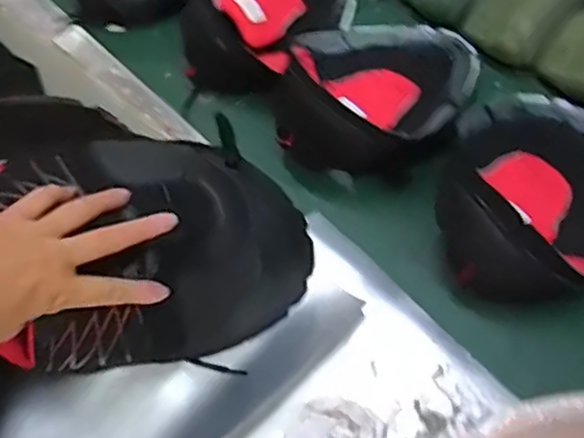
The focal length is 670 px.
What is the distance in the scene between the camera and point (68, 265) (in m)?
0.47

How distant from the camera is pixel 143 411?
56.1cm

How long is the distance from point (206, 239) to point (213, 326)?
0.243 feet

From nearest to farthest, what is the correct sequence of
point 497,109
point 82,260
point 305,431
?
point 82,260, point 305,431, point 497,109

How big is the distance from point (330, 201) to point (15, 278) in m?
0.34

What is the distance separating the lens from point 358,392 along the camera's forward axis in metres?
0.56

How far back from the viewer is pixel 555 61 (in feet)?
2.37

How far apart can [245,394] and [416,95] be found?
14.33 inches

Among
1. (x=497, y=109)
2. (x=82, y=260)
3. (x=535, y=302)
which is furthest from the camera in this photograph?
(x=497, y=109)

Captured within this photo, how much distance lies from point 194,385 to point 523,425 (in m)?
0.27

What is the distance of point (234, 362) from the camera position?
576 mm

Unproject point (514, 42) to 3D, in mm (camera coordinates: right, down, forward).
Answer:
(242, -192, 719)

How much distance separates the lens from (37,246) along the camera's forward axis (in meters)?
0.46

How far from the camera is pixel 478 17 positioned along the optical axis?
30.85 inches

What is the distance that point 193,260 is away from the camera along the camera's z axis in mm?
525

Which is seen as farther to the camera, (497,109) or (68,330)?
(497,109)

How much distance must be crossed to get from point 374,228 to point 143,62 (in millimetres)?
363

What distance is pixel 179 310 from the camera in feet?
1.75

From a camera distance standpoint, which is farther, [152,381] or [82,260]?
[152,381]

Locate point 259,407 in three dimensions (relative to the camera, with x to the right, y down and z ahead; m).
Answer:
(-0.025, 0.146, 0.524)

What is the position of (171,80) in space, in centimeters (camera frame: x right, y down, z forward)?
(-14.0, -16.1, 78.1)

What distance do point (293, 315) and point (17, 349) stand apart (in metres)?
0.22

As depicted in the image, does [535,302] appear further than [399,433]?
Yes
